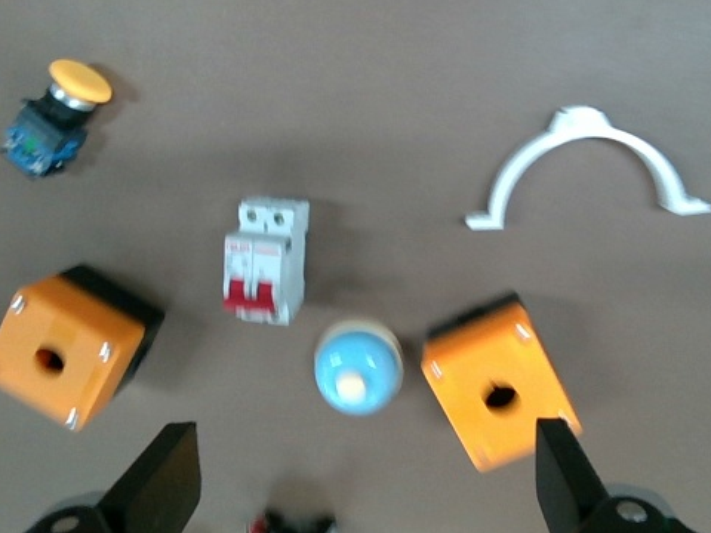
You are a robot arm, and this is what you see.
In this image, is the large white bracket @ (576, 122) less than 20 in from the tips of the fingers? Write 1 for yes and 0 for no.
1
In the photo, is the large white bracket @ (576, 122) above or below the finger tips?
above
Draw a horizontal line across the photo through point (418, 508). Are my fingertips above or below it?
above
